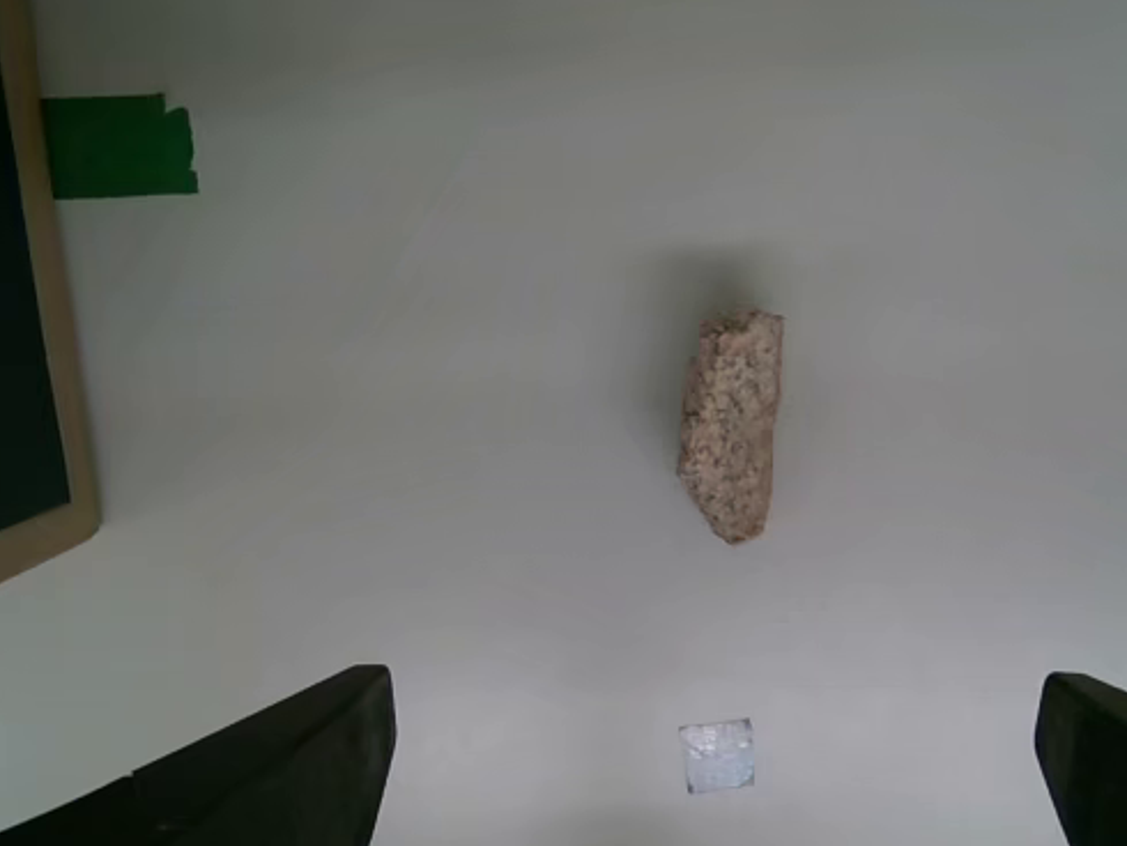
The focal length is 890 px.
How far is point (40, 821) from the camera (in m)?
0.07
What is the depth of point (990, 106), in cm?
25.1
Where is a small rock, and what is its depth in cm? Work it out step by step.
Pixel: (730, 408)
Opposite edges: (720, 536), (738, 316)
Apparent size = sqrt((738 - 720)^2 + (536 - 316)^2) = 221 px
Real size ≈ 6.1 cm
Depth = focal length * real size / apparent size = 890 * 6.1 / 221 = 24.6 cm
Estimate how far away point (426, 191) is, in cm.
25.0
